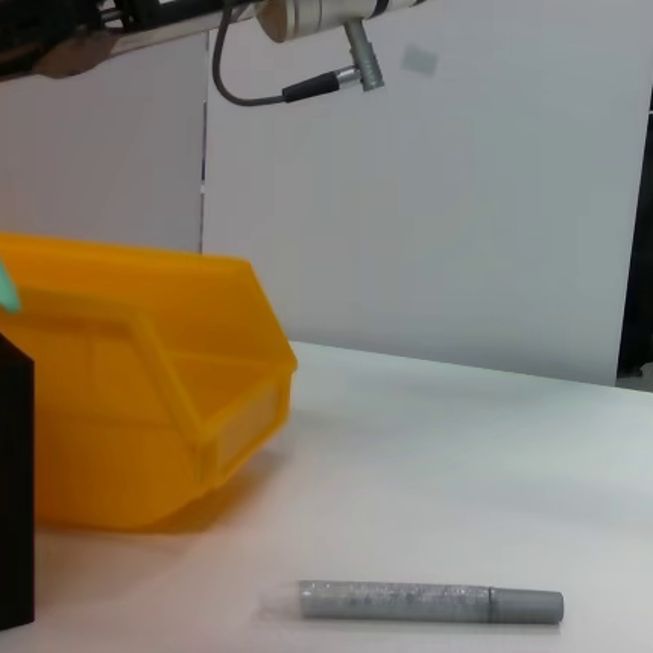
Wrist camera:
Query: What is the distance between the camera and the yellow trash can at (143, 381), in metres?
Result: 0.431 metres
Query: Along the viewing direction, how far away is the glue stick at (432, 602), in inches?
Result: 15.5 inches
